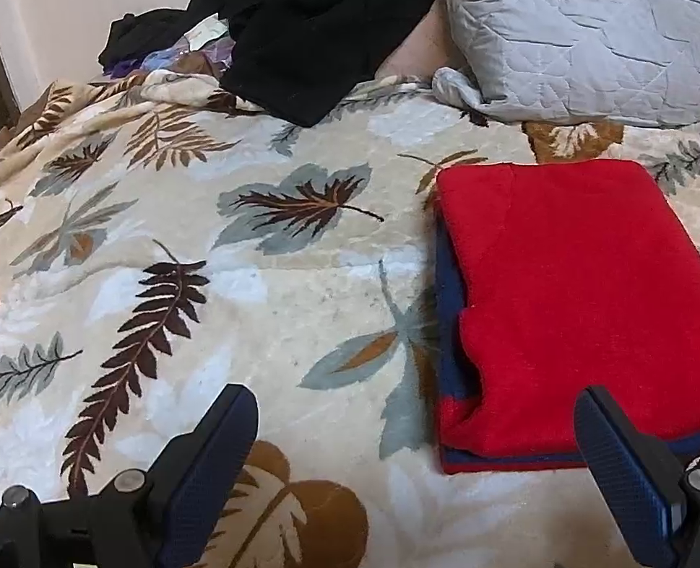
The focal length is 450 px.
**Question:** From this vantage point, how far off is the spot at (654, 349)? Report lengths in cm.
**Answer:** Estimated at 20.8 centimetres.

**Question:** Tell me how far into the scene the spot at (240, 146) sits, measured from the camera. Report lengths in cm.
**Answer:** About 47.6 centimetres.

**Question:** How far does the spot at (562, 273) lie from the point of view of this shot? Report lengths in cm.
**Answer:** Estimated at 24.8 centimetres.

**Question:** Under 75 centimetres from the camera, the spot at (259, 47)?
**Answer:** yes

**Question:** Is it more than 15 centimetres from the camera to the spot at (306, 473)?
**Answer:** yes

